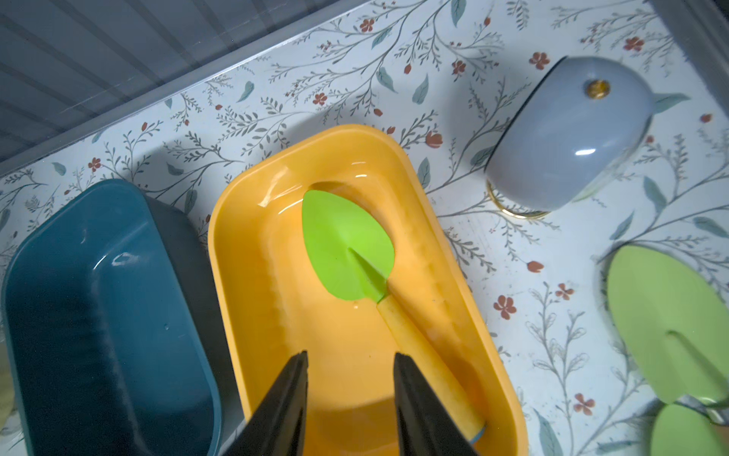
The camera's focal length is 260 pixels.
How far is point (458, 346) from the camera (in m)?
0.204
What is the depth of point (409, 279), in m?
0.224
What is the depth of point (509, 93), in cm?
24.0
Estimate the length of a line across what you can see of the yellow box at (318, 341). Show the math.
Actual size ≈ 16.3 cm
Edges: (236, 379), (462, 276)
Apparent size = √((462 − 236)² + (379 − 276)²) = 248 px
